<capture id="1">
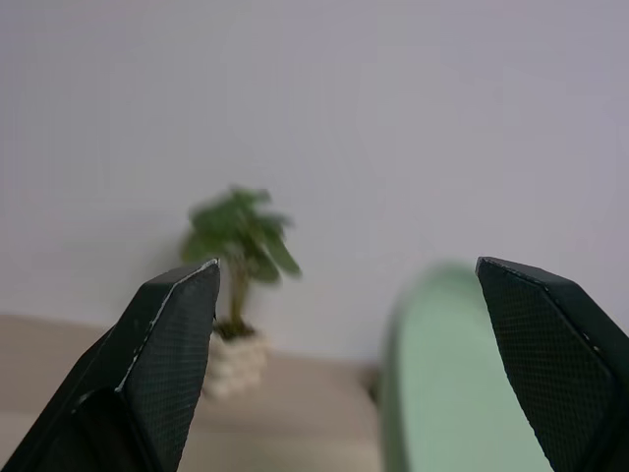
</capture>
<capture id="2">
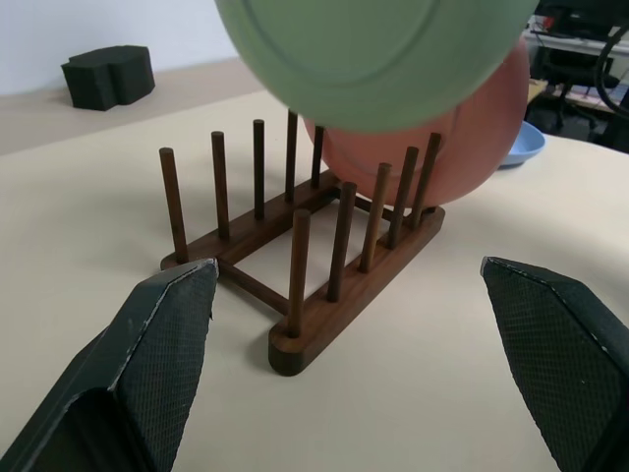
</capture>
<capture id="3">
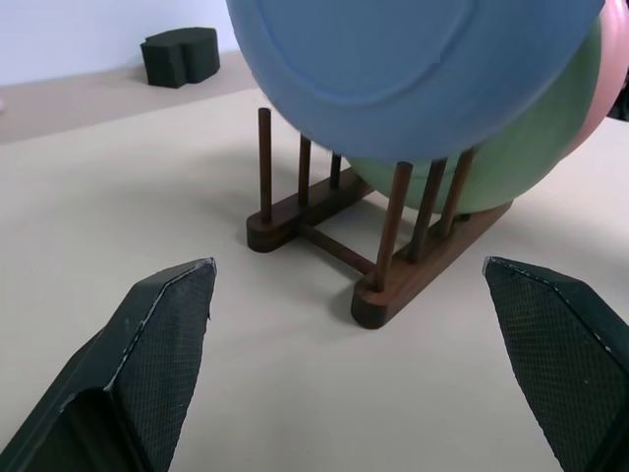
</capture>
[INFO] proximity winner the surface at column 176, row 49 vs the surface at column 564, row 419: The surface at column 564, row 419
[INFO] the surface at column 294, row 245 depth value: 273 mm
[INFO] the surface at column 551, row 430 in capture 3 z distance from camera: 74 mm
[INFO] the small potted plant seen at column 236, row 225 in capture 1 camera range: 527 mm
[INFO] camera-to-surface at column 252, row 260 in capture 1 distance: 563 mm
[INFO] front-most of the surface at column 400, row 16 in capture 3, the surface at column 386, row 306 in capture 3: The surface at column 400, row 16 in capture 3
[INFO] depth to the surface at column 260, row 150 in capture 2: 290 mm
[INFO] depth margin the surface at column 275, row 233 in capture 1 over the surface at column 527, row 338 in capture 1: 472 mm
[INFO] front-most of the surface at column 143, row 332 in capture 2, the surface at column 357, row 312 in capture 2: The surface at column 143, row 332 in capture 2
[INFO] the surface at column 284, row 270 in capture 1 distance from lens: 547 mm
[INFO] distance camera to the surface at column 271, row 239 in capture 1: 547 mm
